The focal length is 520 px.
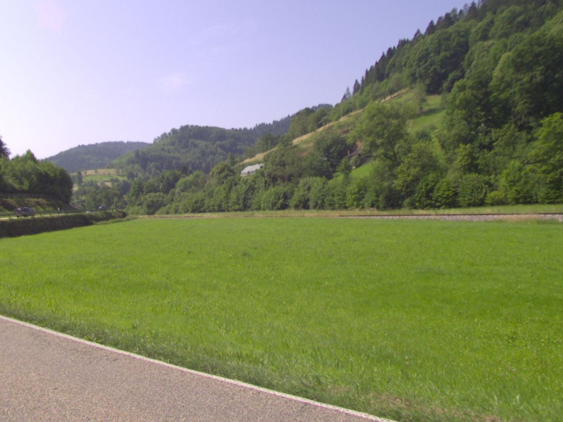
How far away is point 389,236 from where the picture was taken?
37.5m

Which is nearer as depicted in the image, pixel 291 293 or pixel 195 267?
pixel 291 293

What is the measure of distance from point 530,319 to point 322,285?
7.48 metres

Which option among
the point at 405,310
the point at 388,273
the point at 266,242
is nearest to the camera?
the point at 405,310

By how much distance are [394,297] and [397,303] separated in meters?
1.02

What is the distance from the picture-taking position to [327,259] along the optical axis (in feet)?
87.0

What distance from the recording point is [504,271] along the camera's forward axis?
66.7 feet

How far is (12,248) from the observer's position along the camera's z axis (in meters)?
47.1

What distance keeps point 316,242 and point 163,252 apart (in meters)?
10.5

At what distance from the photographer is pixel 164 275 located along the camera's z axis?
23.0 m

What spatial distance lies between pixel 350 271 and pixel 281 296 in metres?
5.64

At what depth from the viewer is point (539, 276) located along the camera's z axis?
18583mm

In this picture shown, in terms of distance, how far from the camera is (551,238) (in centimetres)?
3038

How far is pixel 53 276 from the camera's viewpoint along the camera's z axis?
2343cm

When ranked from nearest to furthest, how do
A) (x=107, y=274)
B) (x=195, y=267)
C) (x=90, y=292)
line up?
1. (x=90, y=292)
2. (x=107, y=274)
3. (x=195, y=267)

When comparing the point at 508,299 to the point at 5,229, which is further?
the point at 5,229

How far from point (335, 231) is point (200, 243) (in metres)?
11.6

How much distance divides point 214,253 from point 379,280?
1422cm

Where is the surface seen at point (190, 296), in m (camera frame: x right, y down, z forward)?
(-2.95, 2.69, 16.71)

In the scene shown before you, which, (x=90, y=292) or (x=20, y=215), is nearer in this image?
(x=90, y=292)

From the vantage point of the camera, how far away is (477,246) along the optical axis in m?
28.5

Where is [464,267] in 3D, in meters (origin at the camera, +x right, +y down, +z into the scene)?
(6.90, 2.12, 21.36)

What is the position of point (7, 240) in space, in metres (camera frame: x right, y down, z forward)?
(-32.09, 3.42, 57.74)
